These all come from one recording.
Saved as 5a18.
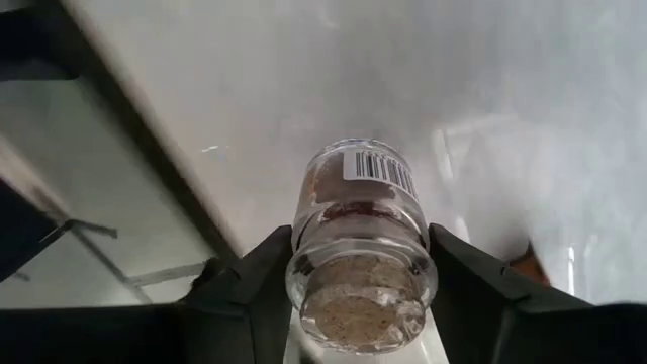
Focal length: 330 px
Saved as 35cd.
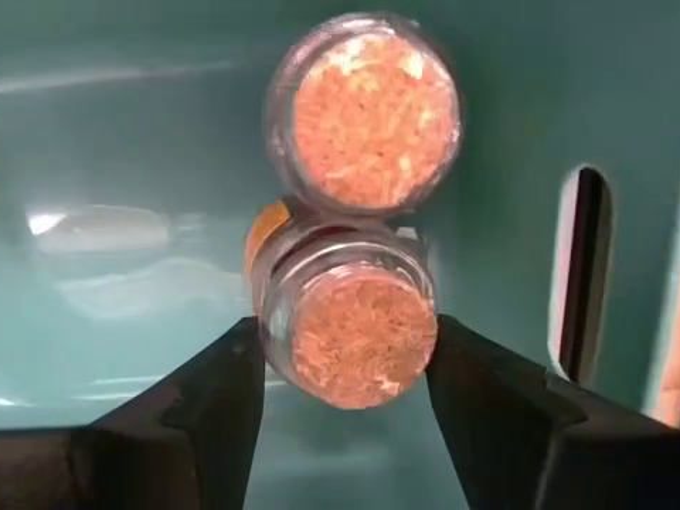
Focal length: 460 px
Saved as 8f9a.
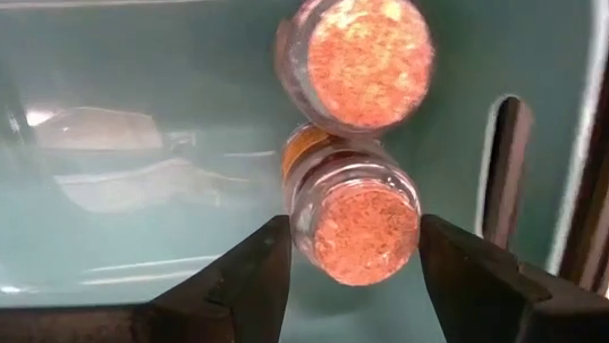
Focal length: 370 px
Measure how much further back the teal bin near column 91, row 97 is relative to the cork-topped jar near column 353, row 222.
4 centimetres
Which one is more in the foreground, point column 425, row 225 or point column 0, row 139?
Point column 425, row 225
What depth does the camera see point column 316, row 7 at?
8 centimetres
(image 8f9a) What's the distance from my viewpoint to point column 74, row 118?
14 centimetres
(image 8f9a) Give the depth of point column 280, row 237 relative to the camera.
9 centimetres
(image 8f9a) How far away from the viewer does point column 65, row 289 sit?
17 centimetres
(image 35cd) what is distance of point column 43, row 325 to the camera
16 centimetres
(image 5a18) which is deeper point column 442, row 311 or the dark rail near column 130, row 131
The dark rail near column 130, row 131
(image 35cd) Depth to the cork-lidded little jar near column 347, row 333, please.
8 centimetres
